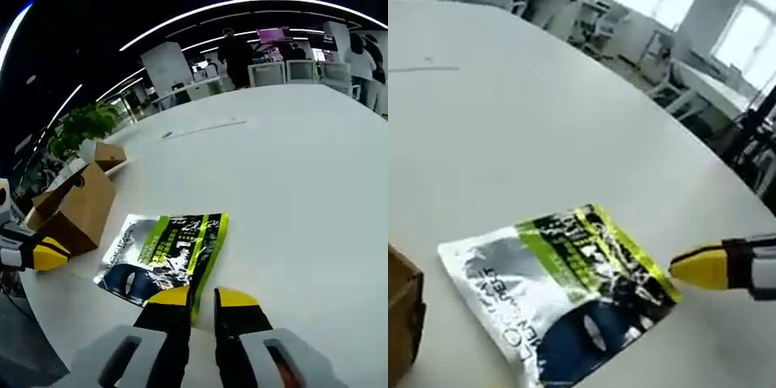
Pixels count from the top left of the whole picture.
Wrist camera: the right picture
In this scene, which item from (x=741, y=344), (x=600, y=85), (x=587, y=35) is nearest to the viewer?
(x=741, y=344)

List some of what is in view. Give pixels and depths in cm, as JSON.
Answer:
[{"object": "white table", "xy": [480, 117], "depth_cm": 34.4}]

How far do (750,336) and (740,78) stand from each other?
3963mm

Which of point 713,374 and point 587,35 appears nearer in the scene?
point 713,374

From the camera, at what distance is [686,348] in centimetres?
22.7

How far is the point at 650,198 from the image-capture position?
369 mm

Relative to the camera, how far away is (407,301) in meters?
0.091

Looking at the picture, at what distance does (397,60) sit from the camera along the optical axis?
387mm

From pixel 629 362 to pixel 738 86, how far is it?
4086mm

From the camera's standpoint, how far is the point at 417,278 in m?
0.090

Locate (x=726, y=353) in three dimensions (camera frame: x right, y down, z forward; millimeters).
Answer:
(135, 132, 244)

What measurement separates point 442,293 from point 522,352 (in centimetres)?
6.0

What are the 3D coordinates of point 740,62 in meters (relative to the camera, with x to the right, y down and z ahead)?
(2.340, -1.972, 4.047)

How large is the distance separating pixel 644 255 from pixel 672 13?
17.467 ft

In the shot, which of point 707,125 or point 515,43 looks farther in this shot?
point 707,125

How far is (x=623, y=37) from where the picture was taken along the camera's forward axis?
15.400 feet

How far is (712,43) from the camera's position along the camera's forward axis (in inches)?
165.52

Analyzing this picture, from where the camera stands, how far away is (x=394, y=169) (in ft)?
0.758
